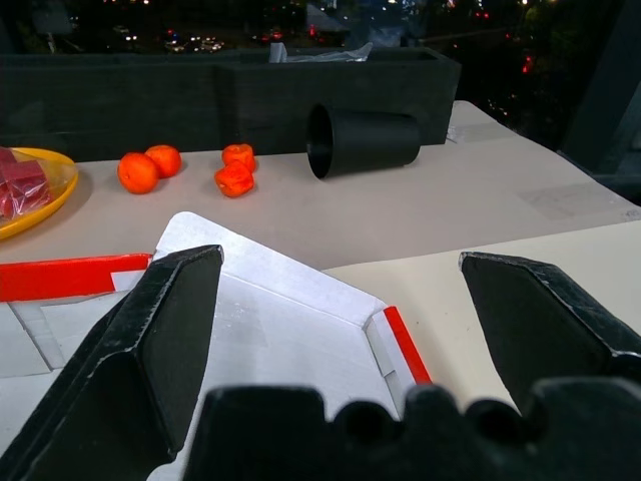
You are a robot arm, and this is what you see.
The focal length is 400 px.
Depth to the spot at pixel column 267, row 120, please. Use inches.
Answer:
Roughly 17.3 inches.
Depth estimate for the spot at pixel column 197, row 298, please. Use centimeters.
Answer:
Roughly 8.3 centimeters from the viewpoint.
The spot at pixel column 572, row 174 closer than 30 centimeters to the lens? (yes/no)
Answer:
no
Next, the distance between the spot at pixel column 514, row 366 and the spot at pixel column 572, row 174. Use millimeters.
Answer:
Roughly 474 millimeters.
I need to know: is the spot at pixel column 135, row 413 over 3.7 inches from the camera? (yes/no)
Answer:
no
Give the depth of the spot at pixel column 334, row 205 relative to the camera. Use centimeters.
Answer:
Somewhere near 39.8 centimeters.
